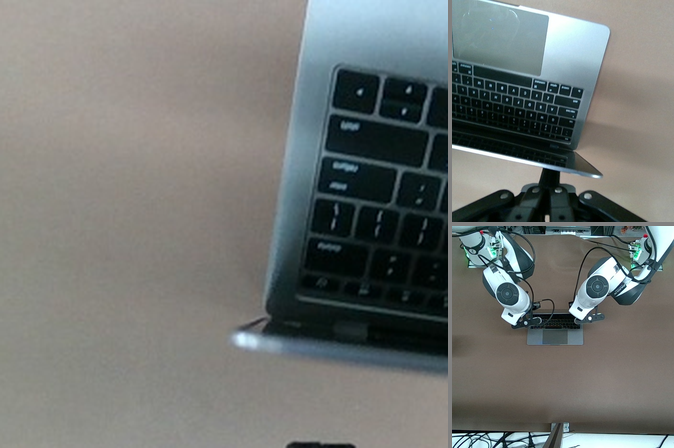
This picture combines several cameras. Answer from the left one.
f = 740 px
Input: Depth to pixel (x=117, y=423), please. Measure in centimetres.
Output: 38.0 centimetres
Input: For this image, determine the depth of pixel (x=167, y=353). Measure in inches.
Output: 14.1 inches
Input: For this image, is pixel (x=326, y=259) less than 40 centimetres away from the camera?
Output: yes
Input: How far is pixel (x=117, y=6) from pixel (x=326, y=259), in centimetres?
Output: 13.2 centimetres
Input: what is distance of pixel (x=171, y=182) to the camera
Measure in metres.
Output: 0.321 metres
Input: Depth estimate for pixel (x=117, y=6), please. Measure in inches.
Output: 11.5 inches
